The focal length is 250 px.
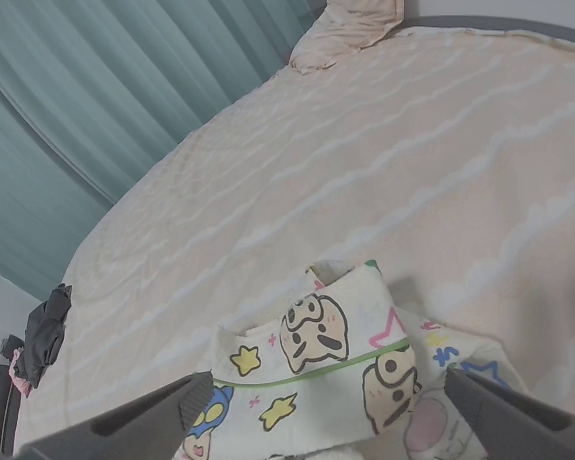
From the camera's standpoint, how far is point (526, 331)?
0.083 m

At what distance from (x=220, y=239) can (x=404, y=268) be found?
0.219m

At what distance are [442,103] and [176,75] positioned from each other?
1396 mm

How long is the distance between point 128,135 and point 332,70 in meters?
1.285

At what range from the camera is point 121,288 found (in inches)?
16.08

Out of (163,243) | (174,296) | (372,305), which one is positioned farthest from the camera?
(163,243)

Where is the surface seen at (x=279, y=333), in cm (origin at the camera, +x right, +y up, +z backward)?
(-0.6, -6.6, -15.1)

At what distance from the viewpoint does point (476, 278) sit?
11.6 cm

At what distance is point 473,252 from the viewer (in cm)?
12.6

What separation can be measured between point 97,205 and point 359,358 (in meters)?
1.957

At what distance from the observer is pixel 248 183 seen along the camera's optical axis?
355mm

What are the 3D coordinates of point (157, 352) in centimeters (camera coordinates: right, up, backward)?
(-14.4, -12.8, -23.7)

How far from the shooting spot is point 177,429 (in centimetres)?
6.2

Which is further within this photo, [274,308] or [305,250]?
[305,250]

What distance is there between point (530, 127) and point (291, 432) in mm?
296

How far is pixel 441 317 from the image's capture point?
0.379 feet

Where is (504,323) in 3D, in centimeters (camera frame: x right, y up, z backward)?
(11.2, -4.7, -9.3)

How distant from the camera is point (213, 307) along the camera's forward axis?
0.751 ft

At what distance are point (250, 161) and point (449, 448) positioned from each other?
42.1 centimetres

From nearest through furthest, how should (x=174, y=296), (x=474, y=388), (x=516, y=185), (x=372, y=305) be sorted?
(x=474, y=388) < (x=372, y=305) < (x=516, y=185) < (x=174, y=296)

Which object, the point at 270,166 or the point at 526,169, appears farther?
the point at 270,166

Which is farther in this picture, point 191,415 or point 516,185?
point 516,185

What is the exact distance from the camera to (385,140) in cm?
25.0
